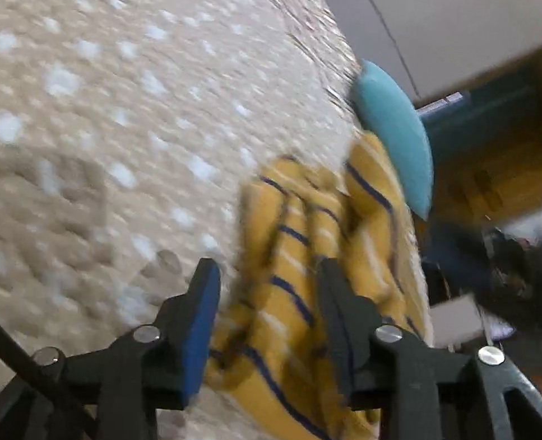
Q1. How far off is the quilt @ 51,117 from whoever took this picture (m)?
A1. Looks like 0.111 m.

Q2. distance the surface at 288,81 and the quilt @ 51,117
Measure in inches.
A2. roughly 13.6 in

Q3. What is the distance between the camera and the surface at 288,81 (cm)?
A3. 41.0 cm from the camera.

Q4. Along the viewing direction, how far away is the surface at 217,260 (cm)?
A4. I'd say 18.2 cm.

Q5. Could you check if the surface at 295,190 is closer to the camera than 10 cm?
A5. No.

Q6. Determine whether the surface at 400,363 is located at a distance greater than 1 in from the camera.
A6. Yes.

